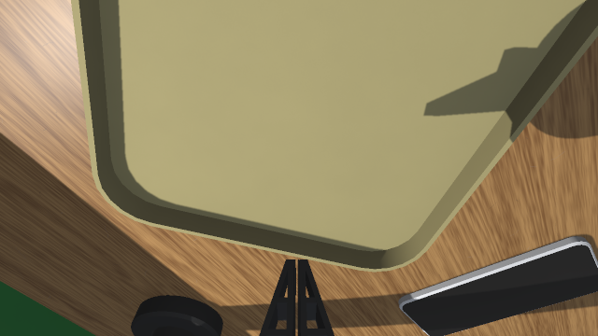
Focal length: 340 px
distance left right from fingers to the phone near (505, 289)?
Answer:
right 7.1 in
What's the distance from the claw tips to the tray near (315, 113)?
Answer:
3.9 in
if the hand moves 7 in straight ahead, does it still fall short of the phone near (505, 289)
Reply YES or NO.
Answer:
NO
